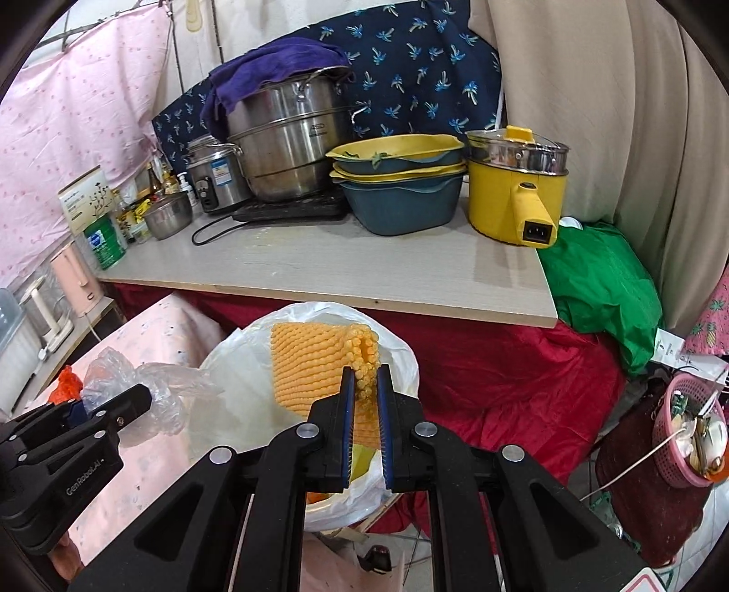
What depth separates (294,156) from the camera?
1.592 ft

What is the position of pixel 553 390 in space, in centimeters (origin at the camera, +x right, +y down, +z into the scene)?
(38.3, 17.3, 46.9)

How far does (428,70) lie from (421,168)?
450mm

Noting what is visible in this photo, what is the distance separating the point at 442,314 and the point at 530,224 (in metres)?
0.139

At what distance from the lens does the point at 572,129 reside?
16.15 inches

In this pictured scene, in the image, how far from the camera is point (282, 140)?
0.458 metres

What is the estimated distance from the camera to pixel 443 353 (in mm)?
490

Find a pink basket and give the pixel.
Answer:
(692, 428)

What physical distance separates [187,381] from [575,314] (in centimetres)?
53.8

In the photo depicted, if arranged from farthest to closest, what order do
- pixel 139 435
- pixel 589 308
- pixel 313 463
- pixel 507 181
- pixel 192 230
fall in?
pixel 192 230
pixel 589 308
pixel 507 181
pixel 139 435
pixel 313 463

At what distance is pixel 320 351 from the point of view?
0.522 ft

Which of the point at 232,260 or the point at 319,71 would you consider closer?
the point at 319,71

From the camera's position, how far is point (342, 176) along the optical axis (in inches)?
16.20

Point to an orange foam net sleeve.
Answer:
(315,369)

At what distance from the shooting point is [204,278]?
0.446 meters

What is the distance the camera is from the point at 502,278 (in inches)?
12.85

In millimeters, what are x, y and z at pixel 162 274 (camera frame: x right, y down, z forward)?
(-454, -70, 508)

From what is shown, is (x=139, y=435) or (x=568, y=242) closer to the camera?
(x=139, y=435)

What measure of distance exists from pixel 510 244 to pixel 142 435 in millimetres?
491

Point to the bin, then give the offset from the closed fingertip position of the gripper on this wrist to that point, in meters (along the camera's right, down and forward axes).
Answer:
[237,364], offset (-0.167, 0.039, 0.204)
